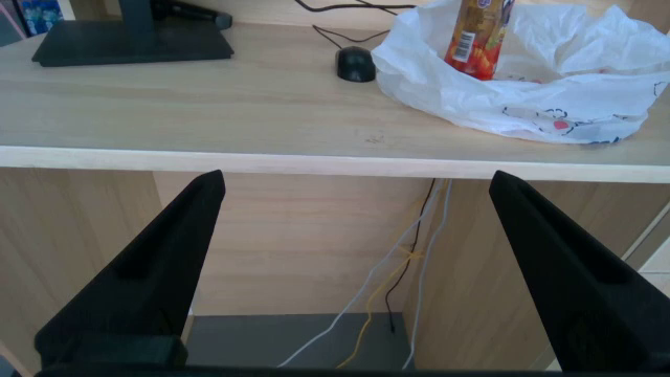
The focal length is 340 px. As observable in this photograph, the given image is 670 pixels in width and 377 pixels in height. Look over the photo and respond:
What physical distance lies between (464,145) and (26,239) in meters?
0.57

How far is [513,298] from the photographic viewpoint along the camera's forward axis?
0.61 m

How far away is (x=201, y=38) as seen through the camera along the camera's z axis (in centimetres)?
48.7

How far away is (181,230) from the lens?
0.09 metres

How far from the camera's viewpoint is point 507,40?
1.401 ft

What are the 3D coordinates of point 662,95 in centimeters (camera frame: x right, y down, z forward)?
(42.7, -13.1, 43.5)

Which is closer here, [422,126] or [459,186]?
[422,126]

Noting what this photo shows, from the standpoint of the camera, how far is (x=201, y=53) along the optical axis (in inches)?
17.64

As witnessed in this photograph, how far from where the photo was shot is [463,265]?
2.546 ft

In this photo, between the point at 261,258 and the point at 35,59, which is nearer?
the point at 35,59

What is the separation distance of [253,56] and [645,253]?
1.799ft

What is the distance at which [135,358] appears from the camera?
0.06 metres

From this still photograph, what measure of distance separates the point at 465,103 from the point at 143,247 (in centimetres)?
28.3

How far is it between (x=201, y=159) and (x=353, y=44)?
0.38m

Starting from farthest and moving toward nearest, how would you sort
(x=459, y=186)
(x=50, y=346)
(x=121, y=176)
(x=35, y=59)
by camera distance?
(x=459, y=186) > (x=121, y=176) > (x=35, y=59) > (x=50, y=346)

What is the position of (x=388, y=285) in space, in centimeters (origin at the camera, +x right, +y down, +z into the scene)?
(18.3, 28.2, 109.0)

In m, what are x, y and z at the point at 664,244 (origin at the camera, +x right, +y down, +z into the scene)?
(0.378, 0.053, 0.384)

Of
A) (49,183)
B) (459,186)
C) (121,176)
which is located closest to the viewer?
(49,183)

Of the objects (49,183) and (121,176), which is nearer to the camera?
(49,183)

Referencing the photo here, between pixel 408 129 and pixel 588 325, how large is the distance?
273mm

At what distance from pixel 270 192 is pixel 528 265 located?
2.618 ft

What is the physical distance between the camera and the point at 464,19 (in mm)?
400

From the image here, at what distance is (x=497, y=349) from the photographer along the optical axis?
65.9 cm
